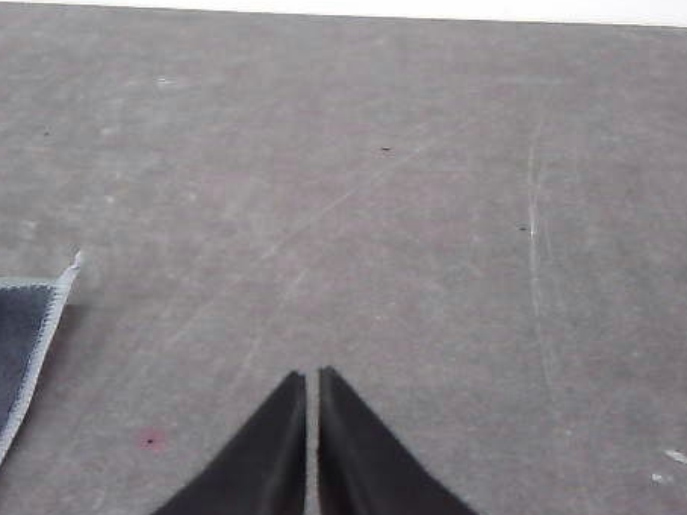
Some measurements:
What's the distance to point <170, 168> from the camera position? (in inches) 16.3 in
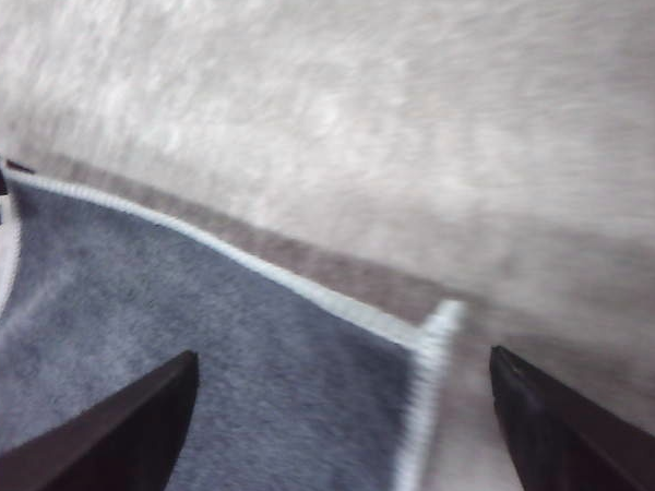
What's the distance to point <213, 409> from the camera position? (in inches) 7.0 in
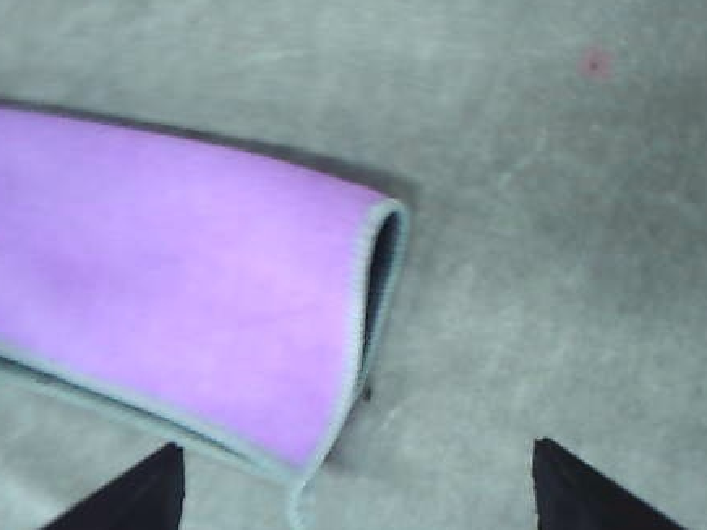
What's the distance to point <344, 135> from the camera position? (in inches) 10.6 in
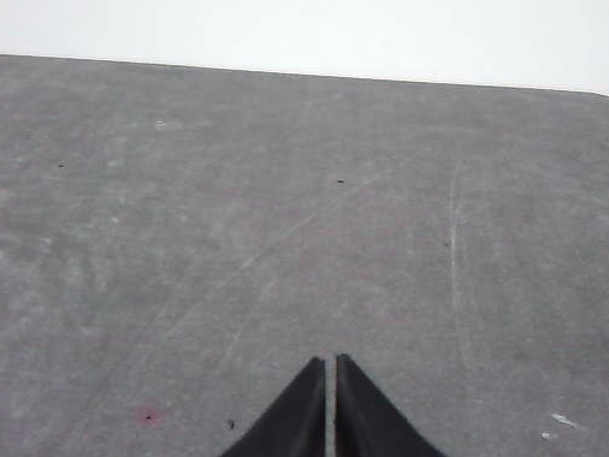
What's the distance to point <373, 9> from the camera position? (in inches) 25.9 in
